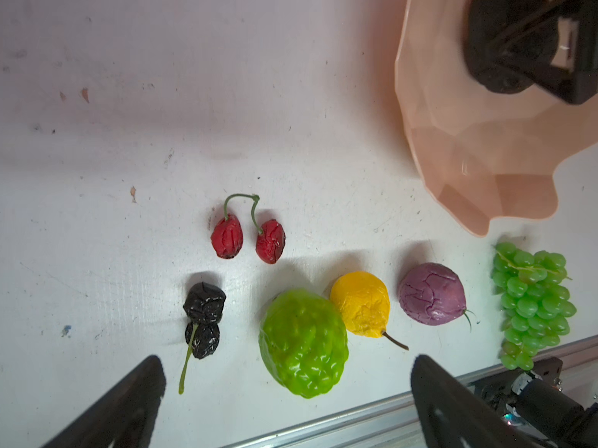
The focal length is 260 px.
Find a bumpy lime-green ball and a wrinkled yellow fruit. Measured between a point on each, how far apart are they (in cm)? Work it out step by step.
Bumpy lime-green ball: pixel (303, 348), depth ≈ 18.7 cm
Wrinkled yellow fruit: pixel (360, 297), depth ≈ 22.3 cm
Gap in the image plane ≈ 5.7 cm
Depth gap = 22.3 − 18.7 = 3.6 cm
Distance = √(gap in the image plane² + depth gap²) = √(5.7² + 3.6²) = 6.7 cm
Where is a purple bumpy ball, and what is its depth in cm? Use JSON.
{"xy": [431, 289], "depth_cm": 24.8}
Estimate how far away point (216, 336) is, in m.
0.210
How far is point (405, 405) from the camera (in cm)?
33.8
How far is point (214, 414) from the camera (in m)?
0.247
